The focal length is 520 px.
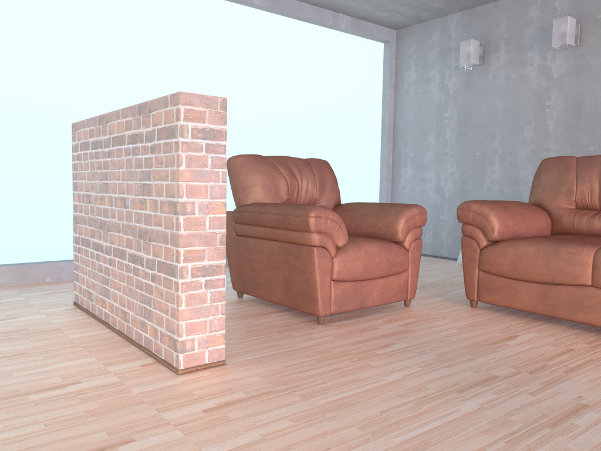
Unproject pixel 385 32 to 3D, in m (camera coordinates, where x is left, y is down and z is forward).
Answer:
(-0.93, -2.12, 5.69)

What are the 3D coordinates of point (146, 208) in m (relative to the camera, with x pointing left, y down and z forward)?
(0.64, -0.07, 2.17)

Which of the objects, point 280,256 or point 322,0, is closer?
point 280,256

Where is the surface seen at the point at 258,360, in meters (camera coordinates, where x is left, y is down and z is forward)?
(0.17, 0.56, 2.15)

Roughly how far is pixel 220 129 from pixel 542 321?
2.07m

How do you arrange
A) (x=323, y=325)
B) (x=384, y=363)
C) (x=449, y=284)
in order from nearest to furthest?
(x=384, y=363) → (x=323, y=325) → (x=449, y=284)

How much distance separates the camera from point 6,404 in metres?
1.68

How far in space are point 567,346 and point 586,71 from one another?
110 inches

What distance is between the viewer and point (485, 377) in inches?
78.8

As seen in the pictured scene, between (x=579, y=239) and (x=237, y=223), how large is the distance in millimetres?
1947

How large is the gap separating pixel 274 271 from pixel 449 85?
10.9 ft

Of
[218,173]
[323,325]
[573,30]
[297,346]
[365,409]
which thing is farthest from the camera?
[573,30]

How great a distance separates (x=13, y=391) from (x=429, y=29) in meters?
5.07

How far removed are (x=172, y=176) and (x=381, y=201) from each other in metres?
4.21

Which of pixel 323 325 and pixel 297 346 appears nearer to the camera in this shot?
pixel 297 346

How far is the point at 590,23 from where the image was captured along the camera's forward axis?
4210 millimetres

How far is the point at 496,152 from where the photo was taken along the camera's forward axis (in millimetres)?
4891

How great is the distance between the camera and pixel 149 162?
213cm

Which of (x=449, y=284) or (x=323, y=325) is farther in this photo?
(x=449, y=284)

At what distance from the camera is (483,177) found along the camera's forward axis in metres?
5.01

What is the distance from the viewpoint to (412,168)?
18.6ft

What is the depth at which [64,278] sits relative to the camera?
380 centimetres

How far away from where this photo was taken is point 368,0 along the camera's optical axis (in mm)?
4893
